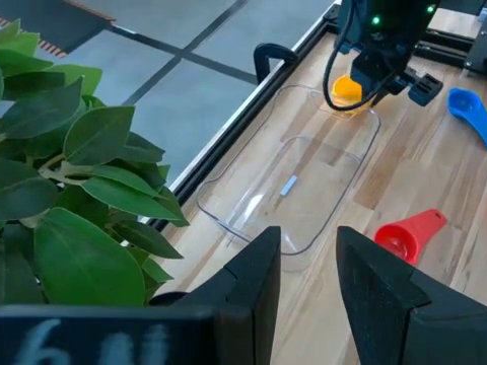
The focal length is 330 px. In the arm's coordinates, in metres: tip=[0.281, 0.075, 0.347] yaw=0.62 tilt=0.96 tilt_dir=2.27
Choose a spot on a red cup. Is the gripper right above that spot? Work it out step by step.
Red cup: pixel (403, 236)
Spot straight below the gripper: below the picture
Gap right in the picture ~ 0.125 m
Gap up in the picture ~ 0.160 m
Picture right, in the arm's axes = (cos(yaw), sin(yaw)) = (cos(0.62), sin(0.62)) = (0.814, 0.581)
Picture up, in the arm's axes = (-sin(yaw), cos(yaw)) = (-0.581, 0.814)
Move = gap right * picture right + gap up * picture up = 0.125 * (0.814, 0.581) + 0.160 * (-0.581, 0.814) = (0.009, 0.203) m
Target = tip + move = (0.281, 0.075) + (0.009, 0.203) = (0.290, 0.278) m
Distance to move = sqrt(0.009**2 + 0.203**2) = 0.203 m
Lined up (within 0.02 m)? 0.203 >= 0.02, so no
